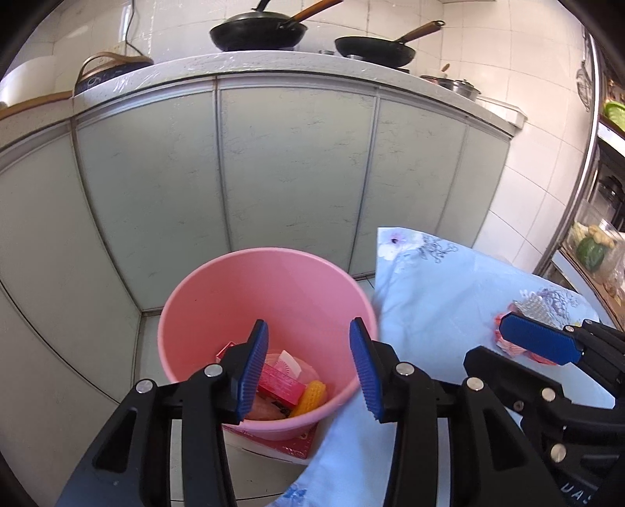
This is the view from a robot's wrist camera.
estimated 3D distance, the surface at (399, 339) to the surface at (487, 191): 1035mm
the surface at (487, 191) farther than the surface at (321, 359) by: 474mm
which farther the surface at (318, 196) or the surface at (380, 250): The surface at (318, 196)
depth reading for the surface at (256, 197): 585mm
viewer distance to the surface at (450, 355): 212mm
